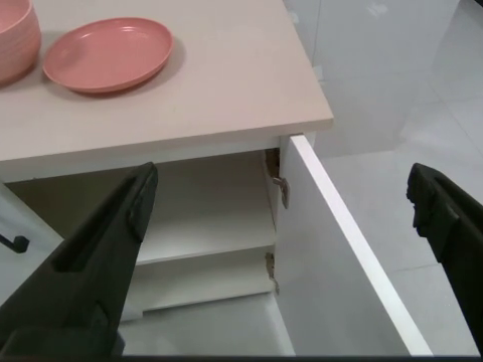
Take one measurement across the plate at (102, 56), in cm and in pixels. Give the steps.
Actual size ≈ 16.4 cm
Edge pixels: (44, 66), (172, 45)
Apparent size = √((172 - 44)² + (66 - 45)²) = 130 px
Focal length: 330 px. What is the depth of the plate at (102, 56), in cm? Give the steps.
Depth = focal length · actual size / apparent size = 330 · 16.4 / 130 = 41.6 cm
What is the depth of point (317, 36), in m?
0.932
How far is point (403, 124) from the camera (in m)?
1.281
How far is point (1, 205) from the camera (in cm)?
42.2
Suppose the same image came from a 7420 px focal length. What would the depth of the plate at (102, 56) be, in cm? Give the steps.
Depth = focal length · actual size / apparent size = 7420 · 16.4 / 130 = 936.1 cm
